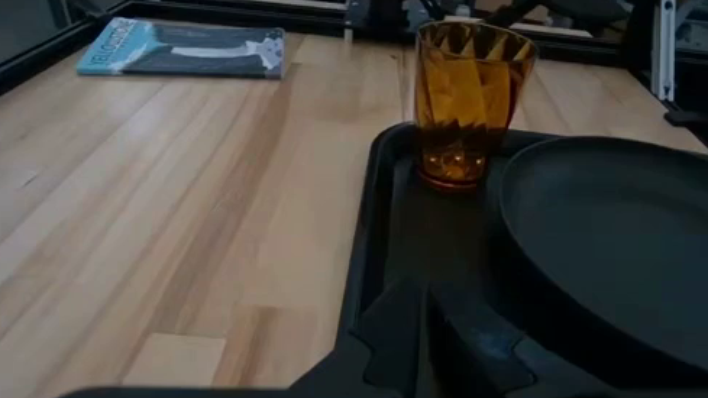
**What's the distance to the cup seen at (471,102) from the camera position, in cm? Roughly is fine. Leave out the unit.**
34

**Can you tell how far the point at (132,212) is from the camera, in cm? Roughly is fine. Leave out the unit.**
34

**Distance of the plate seen at (673,246) from camera < 18cm? Write 1 for yes and 0 for no.**
0

**Tell me the distance from the camera to the point at (364,278). Use cm. Roughly is fine. Leave out the unit.**
29

**How much extra distance from the camera does the point at (491,165) have compared with the point at (113,363), in cm? Roughly is fine. Leave out the unit.**
15

